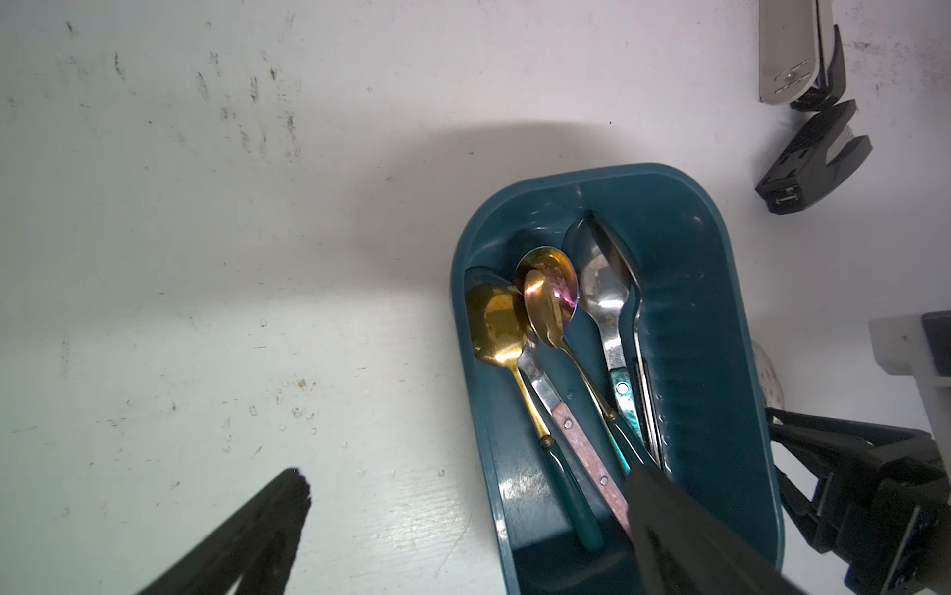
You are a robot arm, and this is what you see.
The side of the gripper that the gold spoon at (497, 333) is on is the right.
The forward offset of the gold spoon at (497, 333) from the gripper's fingertips along the gripper's axis is 4.2 inches.
